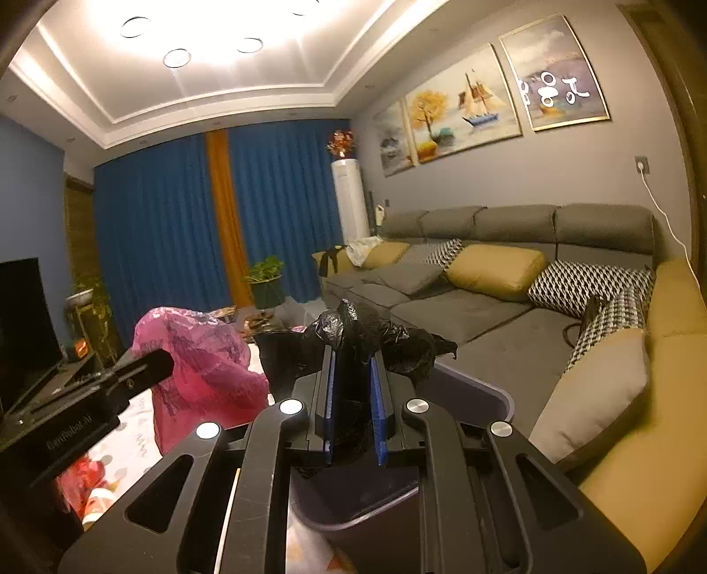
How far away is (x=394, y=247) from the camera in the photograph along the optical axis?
8.118 feet

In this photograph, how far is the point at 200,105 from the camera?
87.84 inches

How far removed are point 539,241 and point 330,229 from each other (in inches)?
103.27

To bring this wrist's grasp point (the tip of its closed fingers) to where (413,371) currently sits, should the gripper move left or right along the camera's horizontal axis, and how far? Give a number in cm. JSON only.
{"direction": "right", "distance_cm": 2.8}

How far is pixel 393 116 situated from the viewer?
99.24 inches

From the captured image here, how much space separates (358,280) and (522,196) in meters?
1.456

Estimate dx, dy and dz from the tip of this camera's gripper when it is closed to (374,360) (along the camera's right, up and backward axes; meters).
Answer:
(0.008, 0.009, 0.025)

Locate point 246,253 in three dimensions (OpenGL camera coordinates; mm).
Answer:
(-1263, 429, -3106)

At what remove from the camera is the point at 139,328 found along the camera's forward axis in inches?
5.08

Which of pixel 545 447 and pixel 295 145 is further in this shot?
pixel 295 145

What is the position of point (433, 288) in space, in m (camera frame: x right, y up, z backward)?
(0.539, -0.001, -1.757)

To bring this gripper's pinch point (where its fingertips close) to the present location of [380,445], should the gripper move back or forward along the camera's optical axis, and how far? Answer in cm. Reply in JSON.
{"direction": "back", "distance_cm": 6.1}

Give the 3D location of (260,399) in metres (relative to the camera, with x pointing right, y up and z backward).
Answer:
(-0.060, -0.073, -0.164)

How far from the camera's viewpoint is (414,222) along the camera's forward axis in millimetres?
2445

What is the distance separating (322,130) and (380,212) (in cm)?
140.5

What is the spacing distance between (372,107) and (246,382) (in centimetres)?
349.0

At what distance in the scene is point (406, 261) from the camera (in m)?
2.130

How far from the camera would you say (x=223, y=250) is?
298.8 centimetres

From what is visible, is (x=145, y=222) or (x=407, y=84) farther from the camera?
(x=145, y=222)

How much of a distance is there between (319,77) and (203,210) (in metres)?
2.072

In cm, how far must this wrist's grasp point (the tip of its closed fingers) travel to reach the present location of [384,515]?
13.5

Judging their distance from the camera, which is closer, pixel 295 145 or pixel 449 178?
pixel 449 178

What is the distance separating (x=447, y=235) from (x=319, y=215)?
1.862 metres

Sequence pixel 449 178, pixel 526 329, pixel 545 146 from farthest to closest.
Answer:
pixel 449 178 > pixel 545 146 > pixel 526 329

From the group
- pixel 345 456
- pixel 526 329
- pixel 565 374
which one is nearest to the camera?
pixel 345 456

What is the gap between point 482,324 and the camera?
3.708 feet

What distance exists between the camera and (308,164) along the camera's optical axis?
10.672 ft
